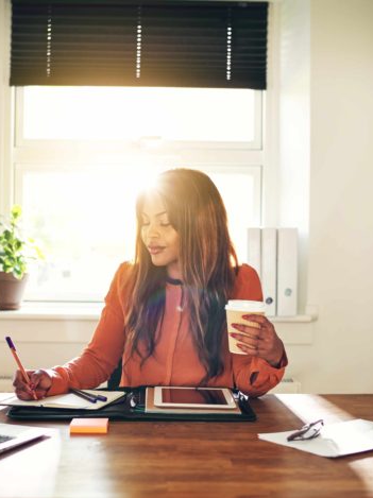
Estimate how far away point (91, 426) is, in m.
1.226
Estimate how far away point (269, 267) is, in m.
2.566
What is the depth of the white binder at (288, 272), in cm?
256.2
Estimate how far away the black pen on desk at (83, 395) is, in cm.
144.6
